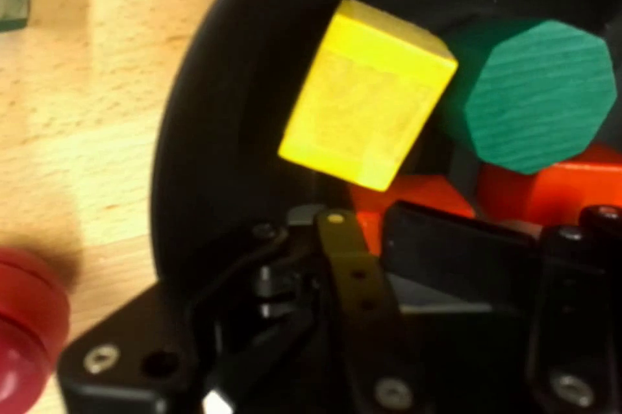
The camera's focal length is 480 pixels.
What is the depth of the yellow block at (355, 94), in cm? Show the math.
Physical span ≈ 3.4 cm
Edges: (308, 74), (424, 123)
Span in the image = √((424 − 308)² + (123 − 74)²) = 126 px
Depth = focal length × physical span ÷ span in the image = 480 × 3.4 ÷ 126 = 13.0 cm
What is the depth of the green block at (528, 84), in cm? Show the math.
Physical span ≈ 4.3 cm
Edges: (528, 19), (528, 174)
Span in the image = 174 − 19 = 155 px
Depth = focal length × physical span ÷ span in the image = 480 × 4.3 ÷ 155 = 13.3 cm
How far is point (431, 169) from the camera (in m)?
0.169
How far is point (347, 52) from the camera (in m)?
0.119
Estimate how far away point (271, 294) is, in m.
0.113
